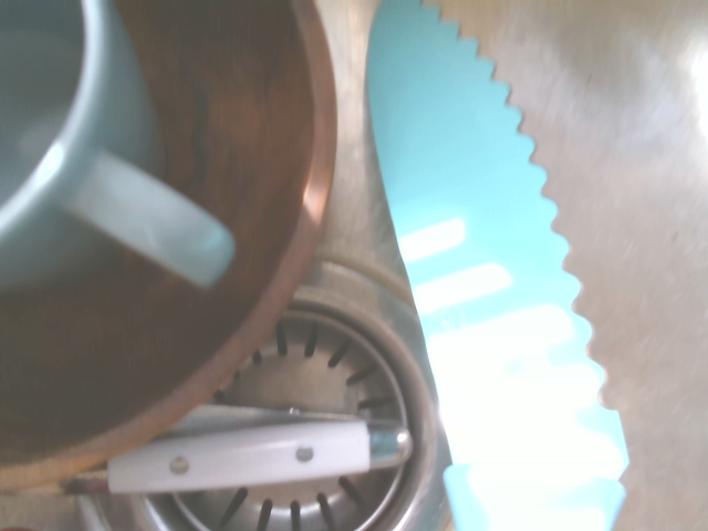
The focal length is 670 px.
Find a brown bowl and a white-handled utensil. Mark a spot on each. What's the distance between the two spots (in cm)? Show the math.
Brown bowl: at (222, 199), depth ~ 19.9 cm
White-handled utensil: at (245, 454), depth ~ 19.2 cm
Difference across the image ~ 7.4 cm
Depth difference = 19.9 - 19.2 = 0.7 cm
Total distance = sqrt(difference across the image**2 + depth difference**2) = sqrt(7.4**2 + 0.7**2) = 7.4 cm
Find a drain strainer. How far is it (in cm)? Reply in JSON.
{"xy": [333, 387], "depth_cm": 22.5}
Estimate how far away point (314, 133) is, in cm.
16.1
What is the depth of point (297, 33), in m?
0.17
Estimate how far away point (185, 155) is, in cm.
20.3
